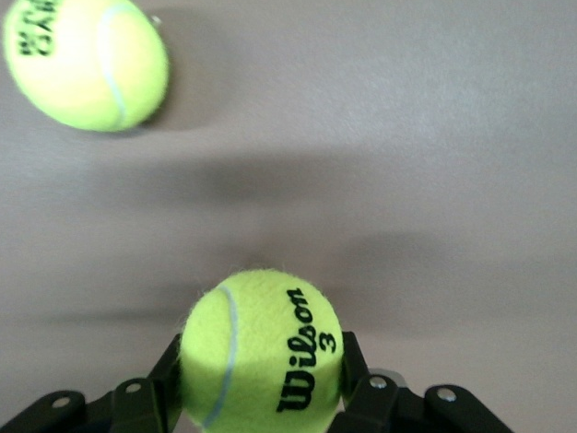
Input: The ball at (262, 351) — depth?
Output: 113mm.
Input: How far from the camera would you say the spot at (185, 331) is?
Output: 129mm.
Input: Is the spot at (277, 310) less than 300mm away from where the picture was taken? Answer yes or no.
Output: Yes.
Input: Under 70mm from the camera, the spot at (157, 51)? Answer yes or no.
Output: No.
